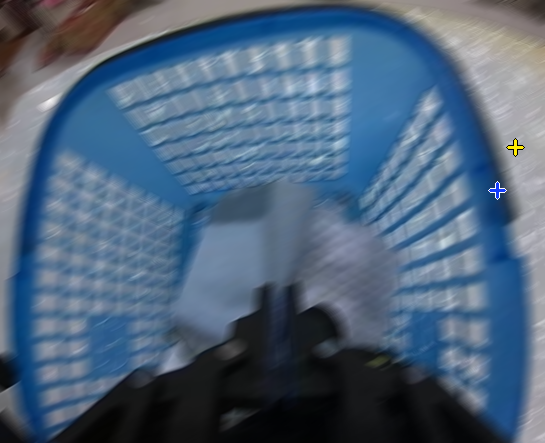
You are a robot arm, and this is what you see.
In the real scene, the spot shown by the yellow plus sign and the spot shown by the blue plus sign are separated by 17.3 cm, point to point.
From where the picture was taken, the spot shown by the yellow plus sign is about 16.5 cm away.
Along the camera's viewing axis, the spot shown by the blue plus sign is 6.7 cm out.
